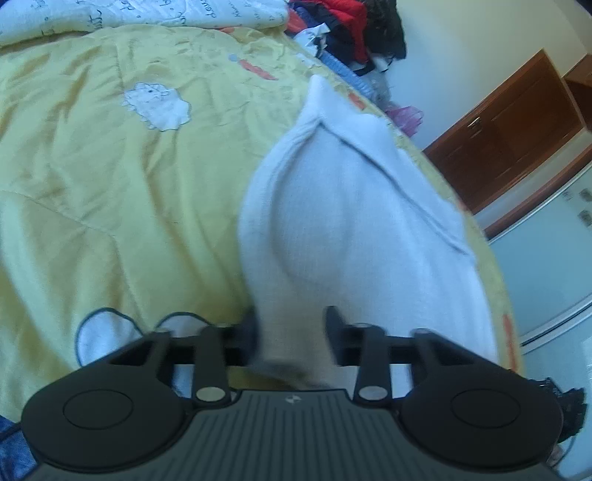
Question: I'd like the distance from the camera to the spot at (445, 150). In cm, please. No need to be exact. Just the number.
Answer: 214

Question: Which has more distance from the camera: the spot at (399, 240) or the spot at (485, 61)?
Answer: spot at (485, 61)

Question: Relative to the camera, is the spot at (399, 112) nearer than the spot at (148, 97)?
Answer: No.

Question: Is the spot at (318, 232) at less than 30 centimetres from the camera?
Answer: Yes.

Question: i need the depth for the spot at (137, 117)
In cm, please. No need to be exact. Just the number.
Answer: 17

